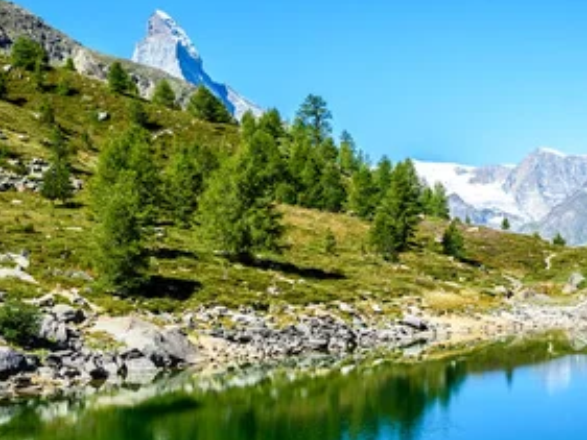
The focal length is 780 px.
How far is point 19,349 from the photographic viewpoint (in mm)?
58424

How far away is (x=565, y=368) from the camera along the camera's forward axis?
7058 cm

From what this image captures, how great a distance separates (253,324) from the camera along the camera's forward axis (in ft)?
253

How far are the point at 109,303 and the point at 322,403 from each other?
28.3 m

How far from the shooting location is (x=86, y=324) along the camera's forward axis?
6636cm

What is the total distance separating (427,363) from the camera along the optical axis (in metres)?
70.4

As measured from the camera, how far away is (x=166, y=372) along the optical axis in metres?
62.3

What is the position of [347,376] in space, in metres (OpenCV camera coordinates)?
(4.17, 12.41, 62.36)

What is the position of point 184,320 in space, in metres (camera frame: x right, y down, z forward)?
(-10.41, 9.61, 73.86)

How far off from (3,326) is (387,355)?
3518 centimetres

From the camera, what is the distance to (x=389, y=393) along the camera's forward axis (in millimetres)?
56256

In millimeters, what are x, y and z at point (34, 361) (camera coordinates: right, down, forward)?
(-19300, 10608, 56160)

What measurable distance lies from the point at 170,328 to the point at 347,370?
16170mm

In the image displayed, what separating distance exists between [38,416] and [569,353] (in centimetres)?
5319

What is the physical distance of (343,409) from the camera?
50452 millimetres

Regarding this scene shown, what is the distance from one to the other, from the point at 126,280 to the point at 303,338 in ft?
60.1

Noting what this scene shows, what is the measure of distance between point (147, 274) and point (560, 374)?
3884 cm

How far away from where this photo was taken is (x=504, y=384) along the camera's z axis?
62568 millimetres
